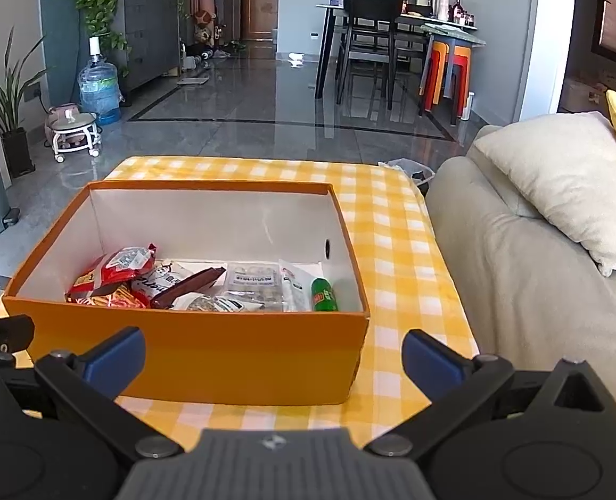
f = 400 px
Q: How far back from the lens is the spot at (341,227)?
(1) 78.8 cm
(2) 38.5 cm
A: 2
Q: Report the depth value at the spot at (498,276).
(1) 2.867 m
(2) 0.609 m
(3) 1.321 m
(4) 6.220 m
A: 2
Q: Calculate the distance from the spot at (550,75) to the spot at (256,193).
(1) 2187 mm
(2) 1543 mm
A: 1
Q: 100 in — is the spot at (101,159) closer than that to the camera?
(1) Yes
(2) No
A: 1
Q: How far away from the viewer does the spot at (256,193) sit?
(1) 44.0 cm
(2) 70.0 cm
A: 1
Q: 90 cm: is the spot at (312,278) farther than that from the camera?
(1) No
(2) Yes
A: 1
